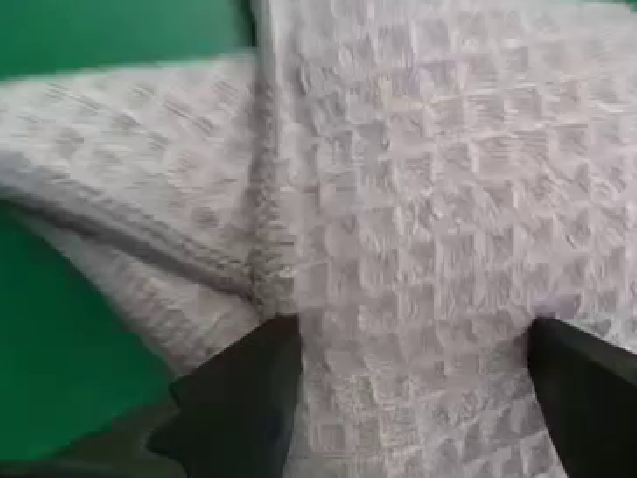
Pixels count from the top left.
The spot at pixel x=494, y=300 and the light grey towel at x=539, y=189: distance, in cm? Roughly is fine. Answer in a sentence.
The light grey towel at x=539, y=189 lies at a distance from the spot at pixel x=494, y=300 of about 2 cm.
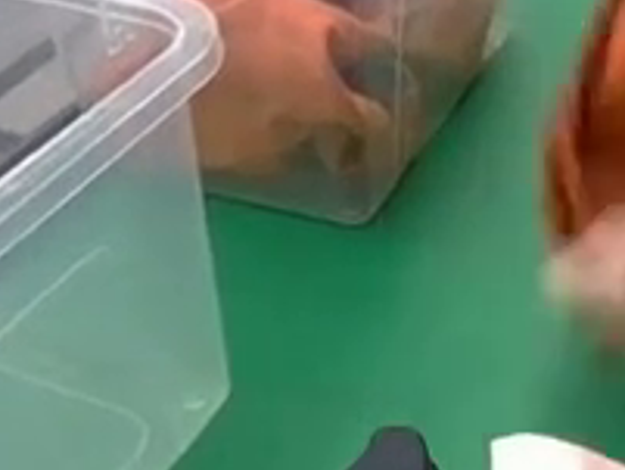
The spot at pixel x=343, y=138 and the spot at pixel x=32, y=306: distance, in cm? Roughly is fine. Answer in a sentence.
The spot at pixel x=32, y=306 lies at a distance from the spot at pixel x=343, y=138 of about 20 cm.
